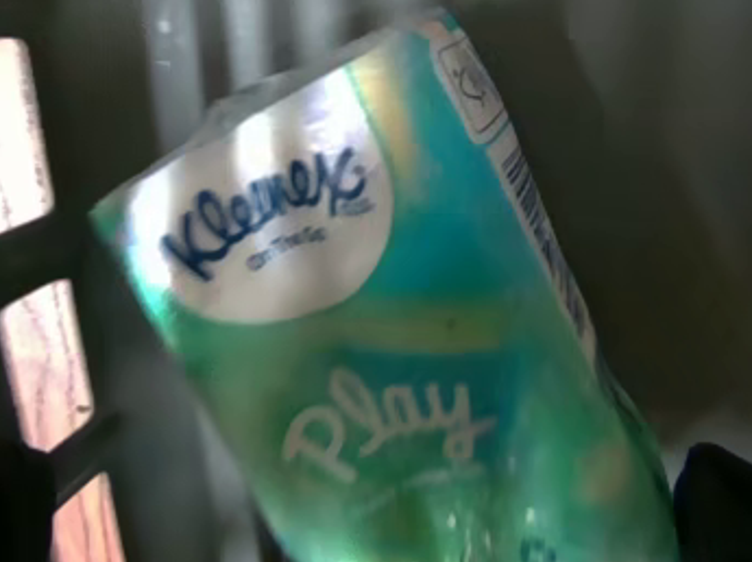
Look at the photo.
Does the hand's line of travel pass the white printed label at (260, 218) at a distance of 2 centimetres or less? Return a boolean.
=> False
